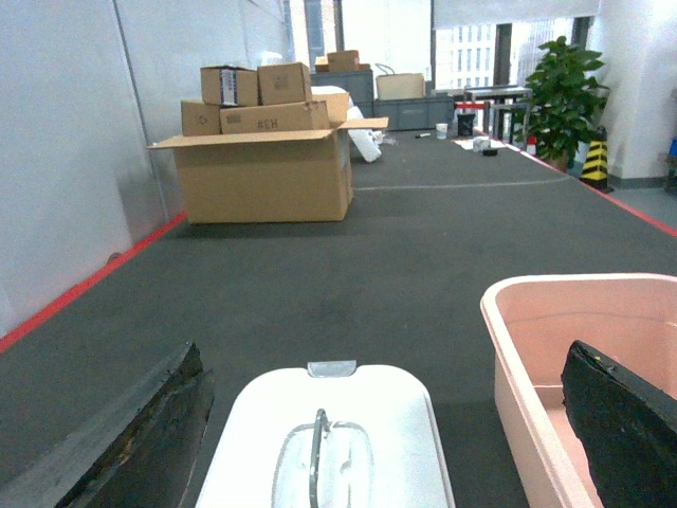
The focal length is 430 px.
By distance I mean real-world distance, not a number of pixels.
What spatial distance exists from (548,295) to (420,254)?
48.1 cm

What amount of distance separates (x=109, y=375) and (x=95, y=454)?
0.645 m

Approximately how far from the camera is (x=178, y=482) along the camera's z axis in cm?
8.5

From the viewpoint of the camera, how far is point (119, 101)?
107.8 cm

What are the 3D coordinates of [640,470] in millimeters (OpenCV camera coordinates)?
(53, 37, 75)

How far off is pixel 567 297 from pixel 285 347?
390 millimetres

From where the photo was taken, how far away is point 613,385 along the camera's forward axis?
0.272 feet

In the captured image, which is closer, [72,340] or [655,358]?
[655,358]

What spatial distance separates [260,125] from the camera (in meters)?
1.130

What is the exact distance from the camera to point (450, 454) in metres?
0.444

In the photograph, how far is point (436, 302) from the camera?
73.9 cm

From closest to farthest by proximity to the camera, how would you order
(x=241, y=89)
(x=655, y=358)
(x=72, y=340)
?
(x=655, y=358), (x=72, y=340), (x=241, y=89)

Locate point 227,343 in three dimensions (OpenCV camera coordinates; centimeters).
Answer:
(-18.3, 12.5, 66.8)

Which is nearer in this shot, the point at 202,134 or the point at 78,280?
the point at 78,280

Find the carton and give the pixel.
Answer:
(264, 169)

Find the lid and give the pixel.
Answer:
(360, 423)

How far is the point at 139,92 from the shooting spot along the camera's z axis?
1.161 m

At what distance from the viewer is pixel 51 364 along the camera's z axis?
0.650 metres

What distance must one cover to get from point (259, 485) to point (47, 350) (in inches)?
19.19
